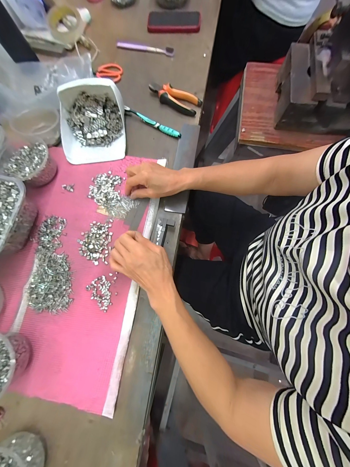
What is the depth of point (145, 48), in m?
0.534
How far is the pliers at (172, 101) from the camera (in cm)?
47.8
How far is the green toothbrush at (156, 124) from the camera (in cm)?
46.1
